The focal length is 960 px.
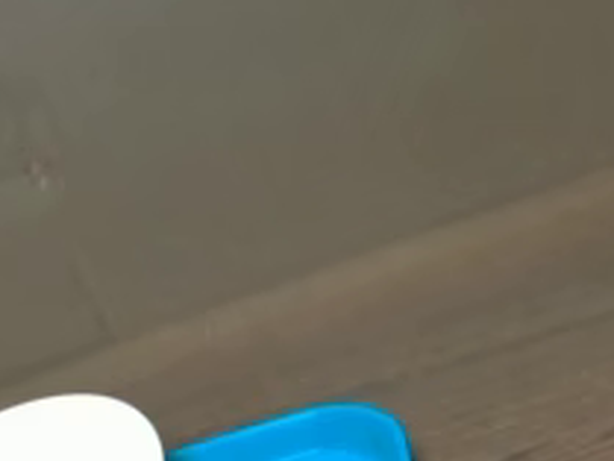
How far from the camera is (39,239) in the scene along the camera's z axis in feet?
2.08

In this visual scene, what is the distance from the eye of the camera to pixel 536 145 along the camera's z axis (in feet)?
2.03

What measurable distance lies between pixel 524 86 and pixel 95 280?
0.31 meters

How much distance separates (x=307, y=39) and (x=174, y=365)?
8.46 inches

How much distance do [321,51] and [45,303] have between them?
9.99 inches

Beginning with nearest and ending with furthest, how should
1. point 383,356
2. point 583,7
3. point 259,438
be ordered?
1. point 259,438
2. point 383,356
3. point 583,7

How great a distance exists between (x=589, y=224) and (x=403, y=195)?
12.8 cm

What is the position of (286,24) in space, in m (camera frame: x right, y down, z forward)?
(-0.013, -0.124, 0.589)

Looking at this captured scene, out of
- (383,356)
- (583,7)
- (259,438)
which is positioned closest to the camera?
(259,438)

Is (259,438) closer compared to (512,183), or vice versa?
(259,438)

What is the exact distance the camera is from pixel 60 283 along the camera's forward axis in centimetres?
64.6

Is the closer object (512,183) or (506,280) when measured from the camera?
(506,280)

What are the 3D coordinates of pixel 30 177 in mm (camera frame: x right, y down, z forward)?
(-179, -34, 620)

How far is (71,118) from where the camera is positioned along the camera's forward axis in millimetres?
606

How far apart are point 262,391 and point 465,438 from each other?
138mm

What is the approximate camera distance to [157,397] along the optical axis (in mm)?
553

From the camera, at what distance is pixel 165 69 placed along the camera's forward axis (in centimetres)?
59.7

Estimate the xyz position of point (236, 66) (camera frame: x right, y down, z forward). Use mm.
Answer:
(-44, -101, 597)

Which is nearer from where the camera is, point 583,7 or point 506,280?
point 506,280

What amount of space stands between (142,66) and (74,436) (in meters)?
0.24

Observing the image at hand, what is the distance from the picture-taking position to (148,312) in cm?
65.4

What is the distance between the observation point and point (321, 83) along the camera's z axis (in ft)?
1.97

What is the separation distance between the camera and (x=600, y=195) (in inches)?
22.62
